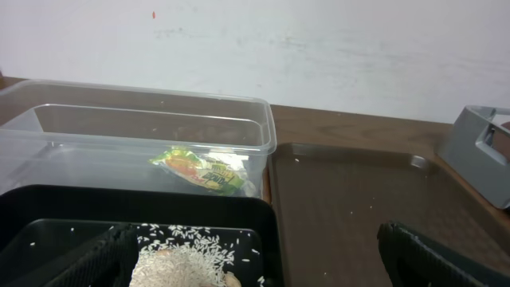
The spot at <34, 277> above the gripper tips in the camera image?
No.
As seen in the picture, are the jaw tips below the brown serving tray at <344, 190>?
Yes.
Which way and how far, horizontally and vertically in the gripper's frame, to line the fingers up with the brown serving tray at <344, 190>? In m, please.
You'd move 0.128 metres to the right and 0.154 metres down.
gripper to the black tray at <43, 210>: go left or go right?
Left.
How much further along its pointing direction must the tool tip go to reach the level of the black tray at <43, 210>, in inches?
The black tray at <43, 210>: 5.6 inches.
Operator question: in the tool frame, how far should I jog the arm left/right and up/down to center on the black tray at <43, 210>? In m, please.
To center the black tray at <43, 210> on the tool axis, the gripper moves 0.228 metres to the left and 0.111 metres down.
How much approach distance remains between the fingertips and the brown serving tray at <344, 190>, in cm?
Close to 23.9 centimetres.
